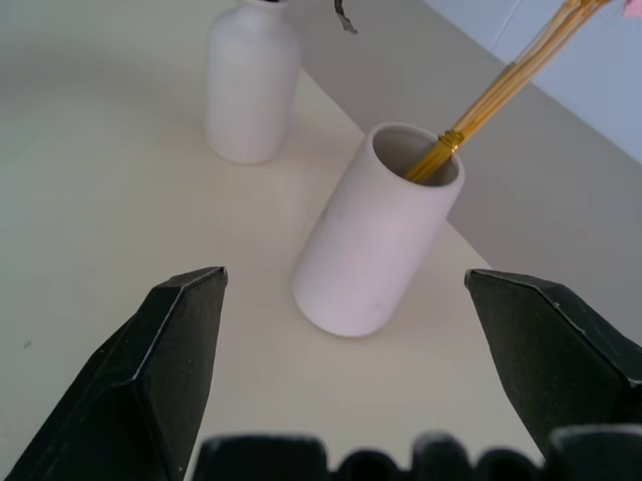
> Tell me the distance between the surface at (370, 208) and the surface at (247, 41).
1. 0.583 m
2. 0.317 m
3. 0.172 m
3
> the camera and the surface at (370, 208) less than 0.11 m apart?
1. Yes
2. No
2
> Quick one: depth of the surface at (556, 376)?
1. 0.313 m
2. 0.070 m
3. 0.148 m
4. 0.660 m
2
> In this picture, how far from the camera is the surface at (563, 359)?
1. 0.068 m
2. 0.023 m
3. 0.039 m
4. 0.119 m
1
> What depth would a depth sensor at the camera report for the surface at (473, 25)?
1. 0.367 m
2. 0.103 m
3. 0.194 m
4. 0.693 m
4
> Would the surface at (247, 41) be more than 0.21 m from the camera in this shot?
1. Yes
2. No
1
